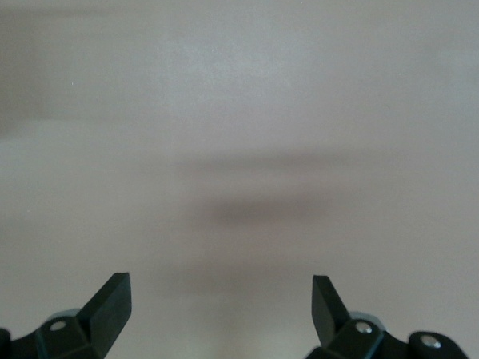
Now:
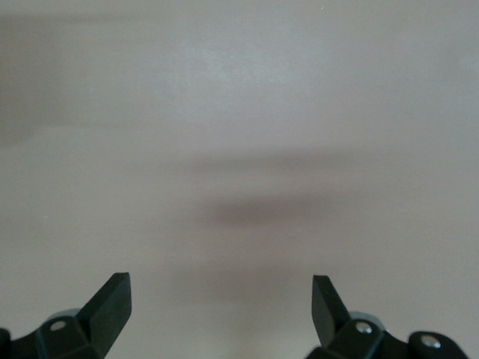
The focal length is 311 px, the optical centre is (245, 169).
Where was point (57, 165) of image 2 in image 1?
[40, 160]
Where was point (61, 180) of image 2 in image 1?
[44, 174]
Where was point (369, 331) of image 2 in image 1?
on the gripper
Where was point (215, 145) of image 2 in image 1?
[197, 139]
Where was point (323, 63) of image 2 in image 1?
[303, 56]
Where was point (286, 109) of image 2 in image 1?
[267, 102]
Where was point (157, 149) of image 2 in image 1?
[139, 142]
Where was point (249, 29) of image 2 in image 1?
[230, 22]
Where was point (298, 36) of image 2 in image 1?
[278, 29]
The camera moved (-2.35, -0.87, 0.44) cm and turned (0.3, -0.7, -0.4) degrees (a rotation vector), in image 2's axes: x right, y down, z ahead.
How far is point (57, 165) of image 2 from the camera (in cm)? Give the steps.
Same point in image 1: (40, 160)
Lens distortion: small
Corrected for the turn = (40, 160) rotated by (-0.3, 0.7, 0.4) degrees = (45, 160)
Parallax in x = 45 − 57 = -12 px
Pixels from centre = 45 − 245 = -200 px
Depth = (focal length × move right − pixels from centre × move ahead) ÷ parallax = (311 × (-2.35) − (-200) × 0.44) ÷ (-12) = (-730.85 − (-88)) ÷ (-12) = -642.85 ÷ (-12) = 53.6 cm
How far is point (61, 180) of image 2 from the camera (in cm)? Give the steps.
Same point in image 1: (44, 174)
Lens distortion: small
Corrected for the turn = (44, 174) rotated by (-0.3, 0.7, 0.4) degrees = (49, 174)
Parallax in x = 49 − 61 = -12 px
Pixels from centre = 49 − 245 = -196 px
Depth = (focal length × move right − pixels from centre × move ahead) ÷ parallax = (311 × (-2.35) − (-196) × 0.44) ÷ (-12) = (-730.85 − (-86.24)) ÷ (-12) = -644.61 ÷ (-12) = 53.7 cm
